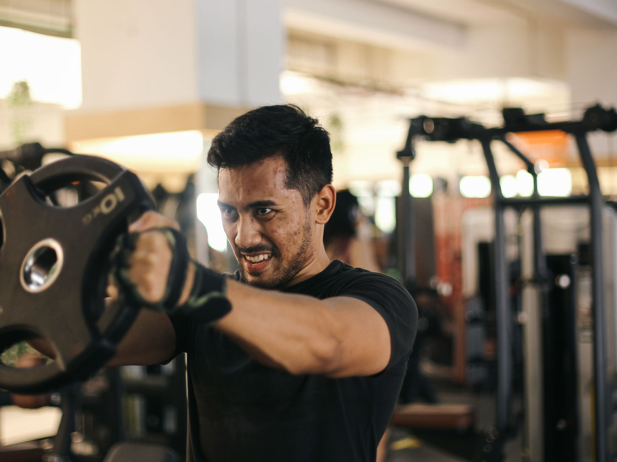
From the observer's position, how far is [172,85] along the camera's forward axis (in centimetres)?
368

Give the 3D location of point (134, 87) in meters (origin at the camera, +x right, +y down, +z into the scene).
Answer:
(-0.93, -0.76, 3.85)

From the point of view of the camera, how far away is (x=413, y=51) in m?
9.65

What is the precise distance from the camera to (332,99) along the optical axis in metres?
11.0

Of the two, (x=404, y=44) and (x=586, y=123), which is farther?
(x=404, y=44)

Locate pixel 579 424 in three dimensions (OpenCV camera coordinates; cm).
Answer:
(135, 97, 371)

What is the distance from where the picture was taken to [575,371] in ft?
12.1

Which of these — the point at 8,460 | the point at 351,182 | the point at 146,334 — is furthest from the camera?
the point at 351,182

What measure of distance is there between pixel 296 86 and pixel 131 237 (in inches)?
363

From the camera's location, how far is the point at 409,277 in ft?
13.1

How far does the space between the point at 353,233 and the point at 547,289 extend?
112 centimetres

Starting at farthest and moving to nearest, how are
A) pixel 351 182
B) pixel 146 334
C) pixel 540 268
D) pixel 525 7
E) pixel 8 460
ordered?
pixel 351 182
pixel 525 7
pixel 540 268
pixel 8 460
pixel 146 334

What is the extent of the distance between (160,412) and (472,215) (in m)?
3.35

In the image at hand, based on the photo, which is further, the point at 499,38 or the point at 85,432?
the point at 499,38

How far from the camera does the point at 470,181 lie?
14300 millimetres

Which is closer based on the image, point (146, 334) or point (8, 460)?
point (146, 334)

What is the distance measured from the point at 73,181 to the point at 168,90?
2.90 meters

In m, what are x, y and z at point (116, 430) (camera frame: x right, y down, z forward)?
(-0.96, 1.00, 3.63)

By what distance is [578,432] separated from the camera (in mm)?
3719

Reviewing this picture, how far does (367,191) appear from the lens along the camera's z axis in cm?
1195

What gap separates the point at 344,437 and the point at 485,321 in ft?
18.6

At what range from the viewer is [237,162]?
1106 mm

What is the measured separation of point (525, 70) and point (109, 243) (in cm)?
858
